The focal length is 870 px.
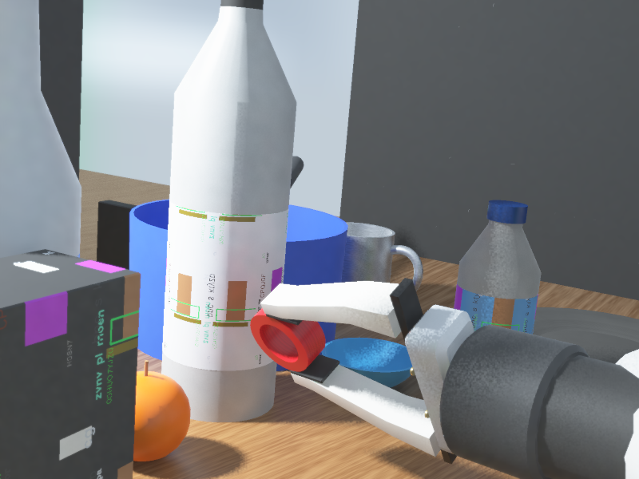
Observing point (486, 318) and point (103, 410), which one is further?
point (486, 318)

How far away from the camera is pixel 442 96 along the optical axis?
1.177 meters

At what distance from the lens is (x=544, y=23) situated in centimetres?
109.7

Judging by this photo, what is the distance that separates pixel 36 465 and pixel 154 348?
1.243 ft

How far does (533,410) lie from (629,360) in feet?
0.181

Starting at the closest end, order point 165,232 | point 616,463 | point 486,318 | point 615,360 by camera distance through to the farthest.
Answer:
1. point 616,463
2. point 486,318
3. point 165,232
4. point 615,360

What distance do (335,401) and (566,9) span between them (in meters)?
0.716

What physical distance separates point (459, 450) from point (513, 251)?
0.240m

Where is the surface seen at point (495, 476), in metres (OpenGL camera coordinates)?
(0.119, -0.160, -0.585)

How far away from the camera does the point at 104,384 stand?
400 millimetres

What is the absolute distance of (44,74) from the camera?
2.437 metres

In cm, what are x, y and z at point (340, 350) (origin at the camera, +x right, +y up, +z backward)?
(1.9, -9.7, -75.8)

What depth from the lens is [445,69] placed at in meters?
1.170

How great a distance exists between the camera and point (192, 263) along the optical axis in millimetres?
612

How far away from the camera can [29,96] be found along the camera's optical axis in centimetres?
44.4

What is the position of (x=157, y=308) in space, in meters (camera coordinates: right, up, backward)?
(-0.138, -0.059, -0.739)

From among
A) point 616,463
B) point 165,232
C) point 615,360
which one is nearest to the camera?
point 616,463

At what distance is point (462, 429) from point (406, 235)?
800 millimetres

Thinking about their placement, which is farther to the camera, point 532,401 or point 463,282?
point 463,282

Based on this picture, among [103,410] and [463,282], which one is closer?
[103,410]

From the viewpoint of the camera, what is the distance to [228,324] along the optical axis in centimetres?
61.7

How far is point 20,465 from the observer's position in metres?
0.363

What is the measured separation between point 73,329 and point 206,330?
0.245m
